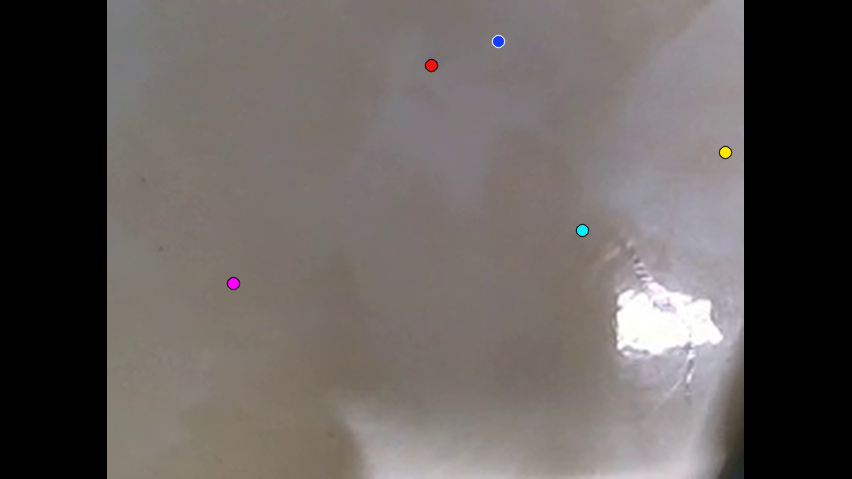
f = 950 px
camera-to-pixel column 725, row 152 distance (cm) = 9
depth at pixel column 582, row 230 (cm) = 9
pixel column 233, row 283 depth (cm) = 8
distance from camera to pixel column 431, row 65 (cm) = 8
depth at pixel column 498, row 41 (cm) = 8
